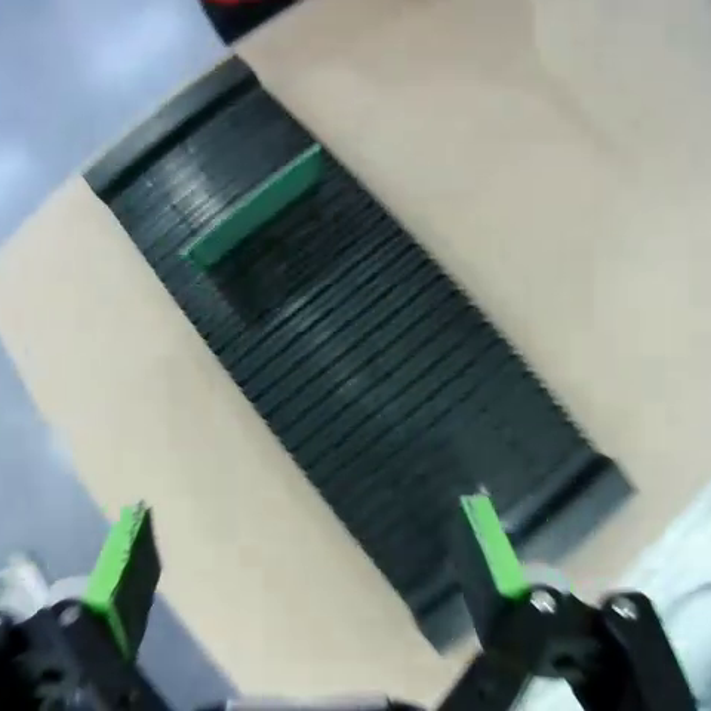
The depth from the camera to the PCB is 0.374 m.
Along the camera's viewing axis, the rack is 0.374 m out.
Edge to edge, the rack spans 0.171 m.
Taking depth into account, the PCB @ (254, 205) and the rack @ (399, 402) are 0.175 m apart.
